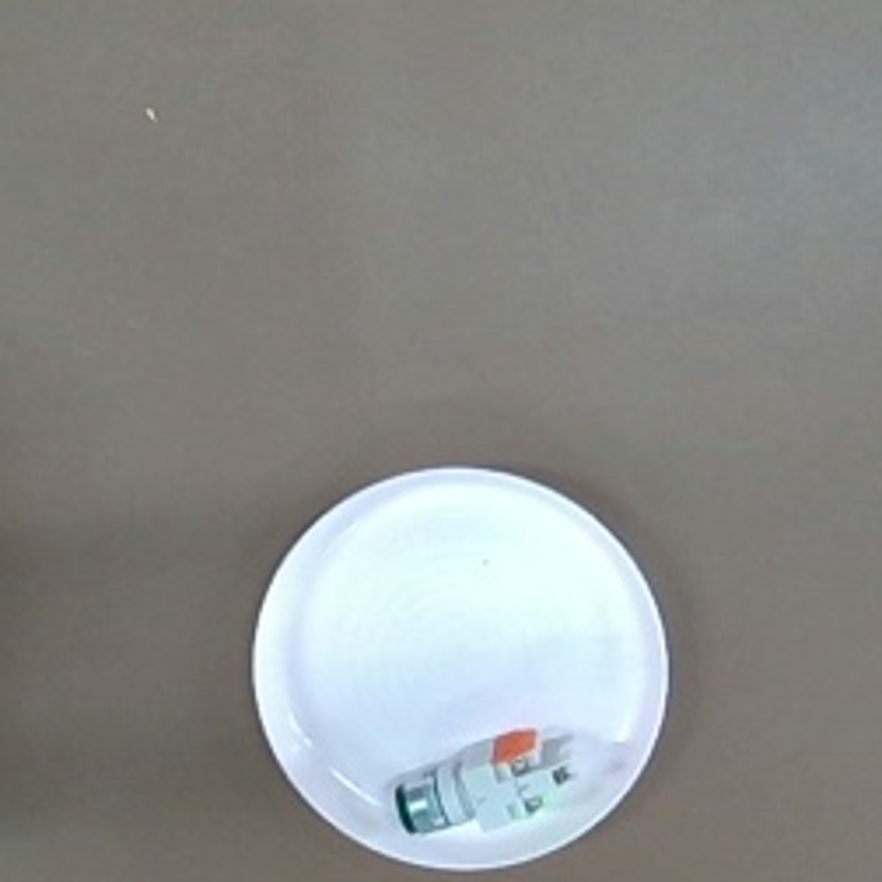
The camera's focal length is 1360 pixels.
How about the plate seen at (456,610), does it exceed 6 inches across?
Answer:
yes
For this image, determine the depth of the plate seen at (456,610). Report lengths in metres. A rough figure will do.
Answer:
0.61
